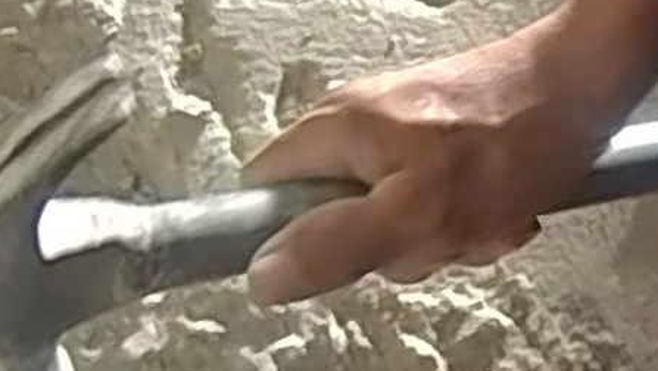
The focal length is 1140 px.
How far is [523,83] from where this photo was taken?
1.133ft

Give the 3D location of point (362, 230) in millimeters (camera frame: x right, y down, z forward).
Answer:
(10, 14, 348)

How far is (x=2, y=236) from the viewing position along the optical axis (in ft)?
1.041

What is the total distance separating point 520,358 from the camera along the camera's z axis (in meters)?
0.514

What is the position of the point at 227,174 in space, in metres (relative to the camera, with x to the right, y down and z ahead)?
(-0.046, -0.005, 0.531)

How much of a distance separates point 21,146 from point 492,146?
0.135 m

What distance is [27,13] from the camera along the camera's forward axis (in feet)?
1.779

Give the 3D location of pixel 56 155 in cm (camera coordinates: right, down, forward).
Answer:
(-7.1, -0.8, 30.4)

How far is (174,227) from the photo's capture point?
1.147ft

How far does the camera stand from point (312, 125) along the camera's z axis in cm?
36.4

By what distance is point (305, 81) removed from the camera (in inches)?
21.13

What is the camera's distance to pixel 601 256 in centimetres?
52.0

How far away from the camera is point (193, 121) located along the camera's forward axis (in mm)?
535

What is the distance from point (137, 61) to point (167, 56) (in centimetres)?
1.4
